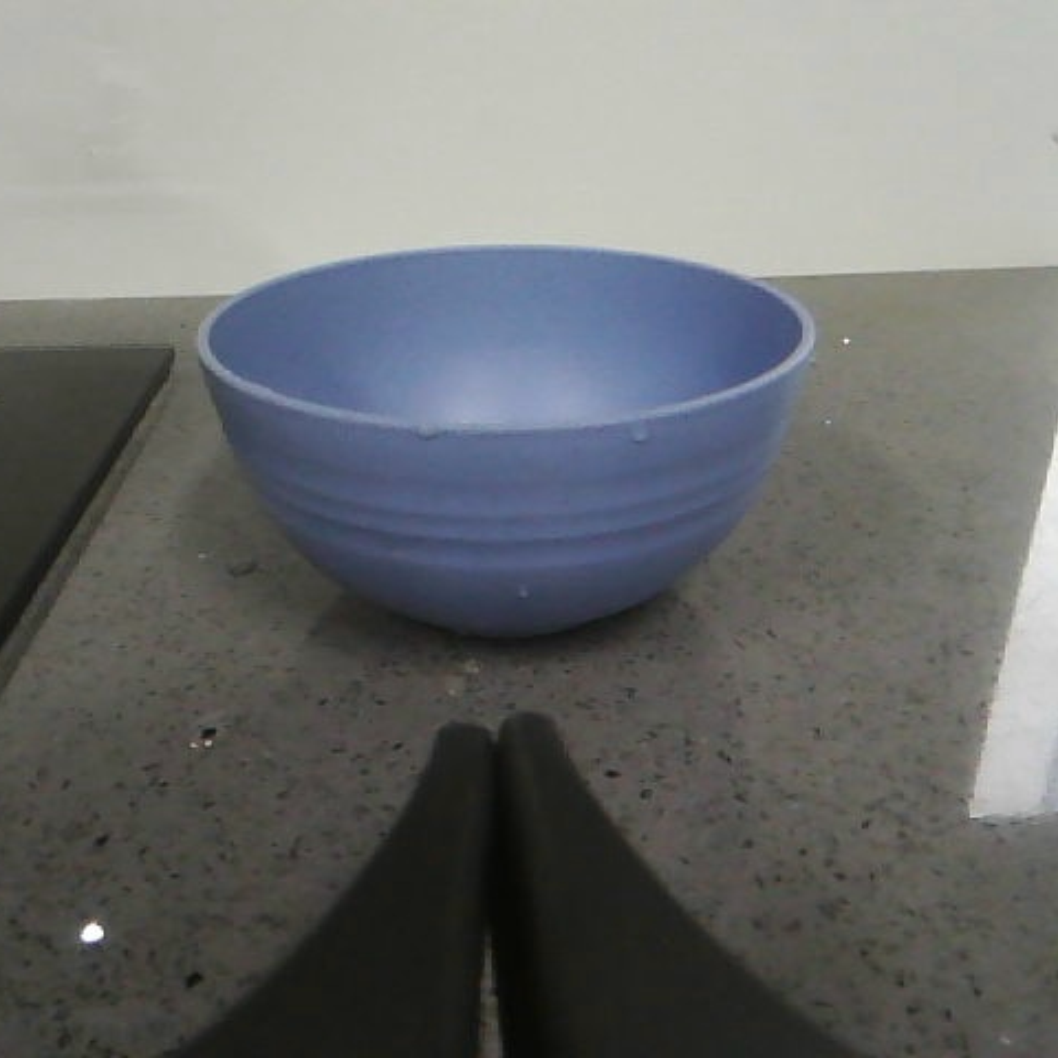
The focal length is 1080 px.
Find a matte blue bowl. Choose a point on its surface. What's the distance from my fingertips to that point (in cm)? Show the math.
Where the fingertips would meet: pixel (512, 799), depth ≈ 11.7 cm
Matte blue bowl: pixel (505, 439), depth ≈ 19.6 cm
Forward = object depth - fingertip depth = 19.6 - 11.7 = 7.9 cm
Right of the fingertips ≈ -0.1 cm
Down from the fingertips ≈ -4.4 cm
Distance = √(forward² + right² + down²) = √(7.9² + (-0.1)² + (-4.4)²) = 9.0 cm
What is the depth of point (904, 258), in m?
0.60
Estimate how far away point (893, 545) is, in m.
0.31
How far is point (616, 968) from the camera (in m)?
0.07
